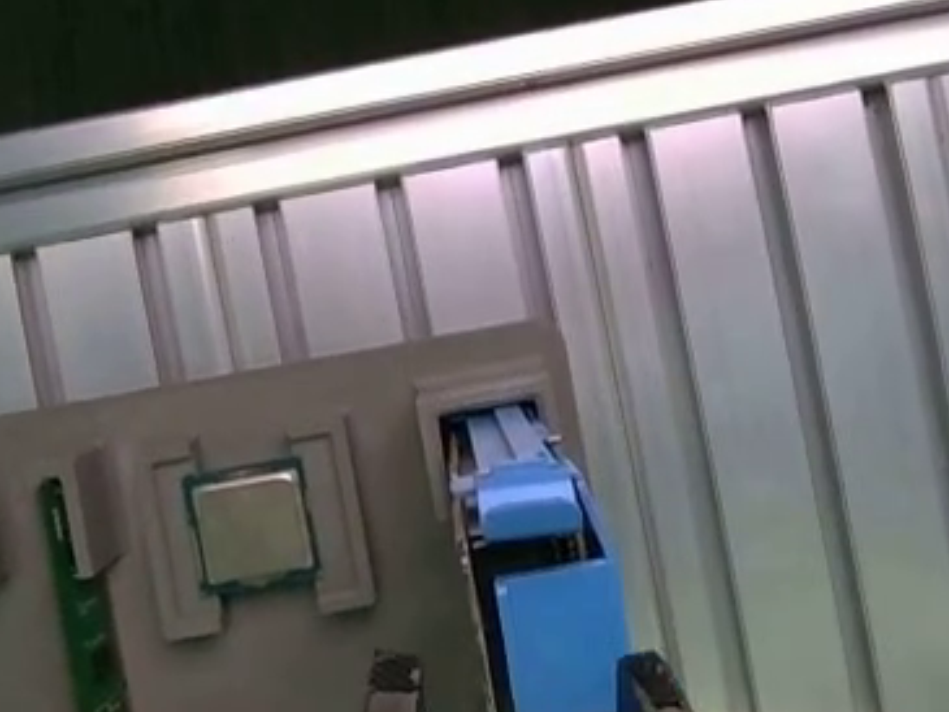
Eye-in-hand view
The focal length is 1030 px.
What distance separates the worktop from the camera (cm)? No need to be exact.
33 cm
Could you estimate how far the disk is from the camera (cm)? No need to be exact.
17 cm
Give your best guess for how wide the processor chip is. (Unit: cm) No need to be exact.
3 cm
How far off is the memory stick from whoever took this picture (cm)? No need to be exact.
31 cm
At what distance from the camera does the processor chip appear (cm)? No need to be exact.
31 cm
